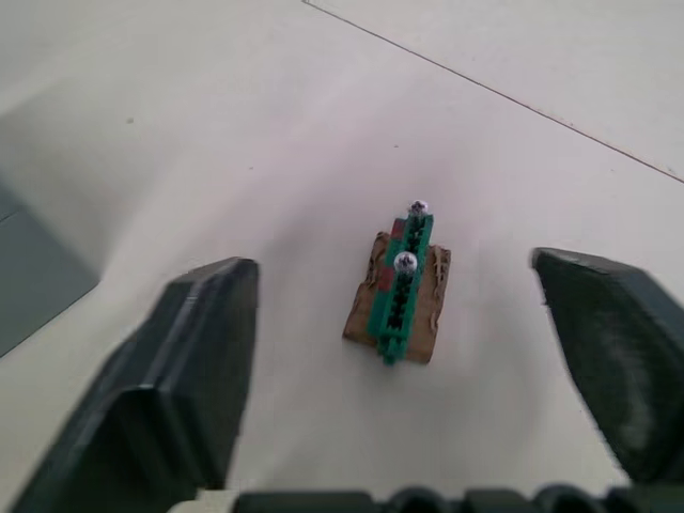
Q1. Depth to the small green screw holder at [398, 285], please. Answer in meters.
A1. Depth: 0.122 meters.

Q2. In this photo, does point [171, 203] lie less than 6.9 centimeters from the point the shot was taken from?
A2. no

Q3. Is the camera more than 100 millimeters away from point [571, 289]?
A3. no

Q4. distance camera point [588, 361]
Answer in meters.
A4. Approximately 0.079 meters.

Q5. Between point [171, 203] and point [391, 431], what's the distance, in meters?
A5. That's roughly 0.105 meters.

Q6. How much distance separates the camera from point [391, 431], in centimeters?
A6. Depth: 10.9 centimeters.

